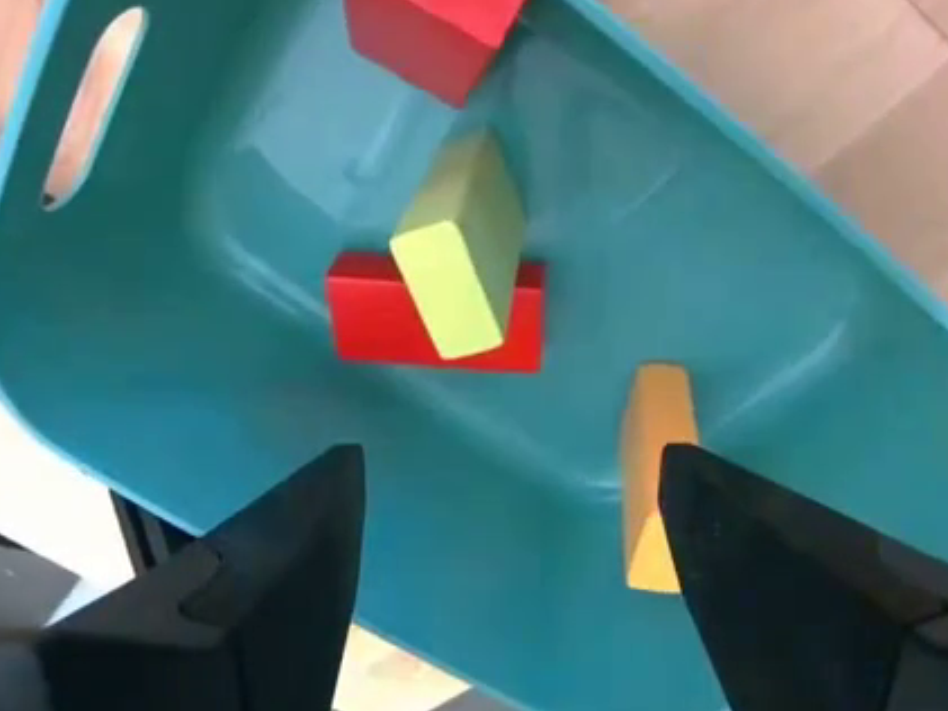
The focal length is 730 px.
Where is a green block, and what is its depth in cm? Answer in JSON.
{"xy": [453, 280], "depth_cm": 14.8}
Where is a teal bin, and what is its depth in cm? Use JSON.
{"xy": [165, 394], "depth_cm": 19.1}
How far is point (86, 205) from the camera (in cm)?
16.4
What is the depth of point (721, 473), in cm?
9.1
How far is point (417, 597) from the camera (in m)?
0.203
